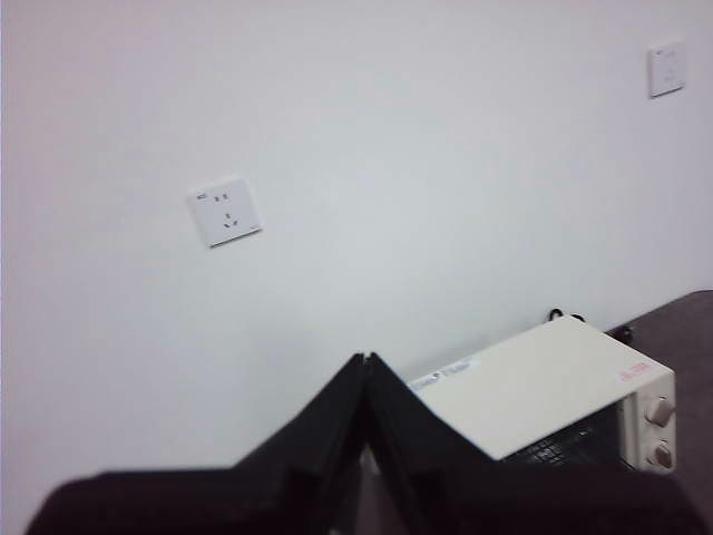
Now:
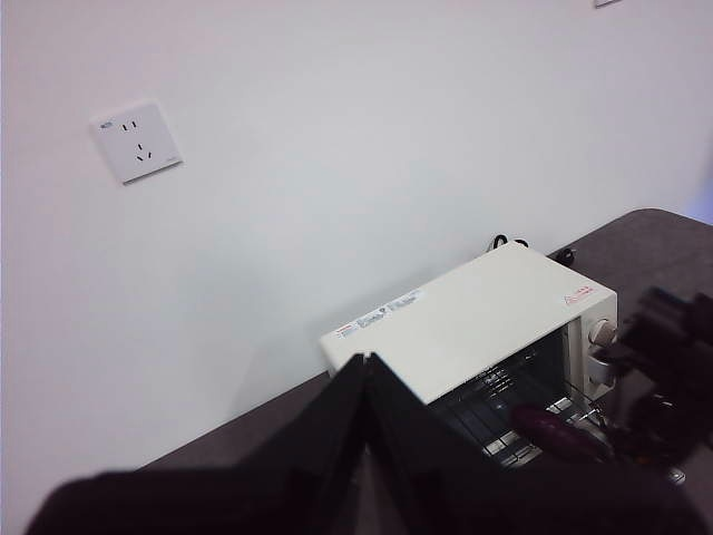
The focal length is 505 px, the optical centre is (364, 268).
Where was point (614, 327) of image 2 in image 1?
[672, 406]
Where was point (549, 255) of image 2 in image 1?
[607, 332]
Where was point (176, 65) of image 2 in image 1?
[264, 148]
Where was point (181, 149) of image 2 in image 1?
[261, 219]
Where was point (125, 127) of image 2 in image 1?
[217, 199]
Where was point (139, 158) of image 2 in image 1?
[226, 226]
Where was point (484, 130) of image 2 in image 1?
[539, 208]
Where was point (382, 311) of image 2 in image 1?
[436, 376]
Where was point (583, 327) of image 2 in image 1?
[638, 403]
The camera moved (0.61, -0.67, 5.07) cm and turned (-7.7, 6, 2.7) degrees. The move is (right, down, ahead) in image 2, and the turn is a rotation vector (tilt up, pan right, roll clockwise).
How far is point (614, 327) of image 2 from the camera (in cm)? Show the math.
Match in image 1: (672, 406)
Lens distortion: small
Without the rotation = (672, 406) rotated by (7.7, -6, -2.7) degrees = (601, 318)
Parallax in x = 601 - 614 = -13 px
Pixels from centre = 601 - 364 = 237 px
Depth = (focal length × move right - pixels from centre × move ahead) / parallax = (505 × 0.61 - 237 × 5.07) / (-13) = (308.05 - 1201.59) / (-13) = -893.54 / (-13) = 68.7 cm
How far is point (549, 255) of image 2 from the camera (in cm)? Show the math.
Match in image 1: (607, 332)
Lens distortion: small
Without the rotation = (607, 332) rotated by (7.7, -6, -2.7) degrees = (544, 253)
Parallax in x = 544 - 549 = -5 px, too small to triangulate
Depth by eye ≈ 111.8 cm
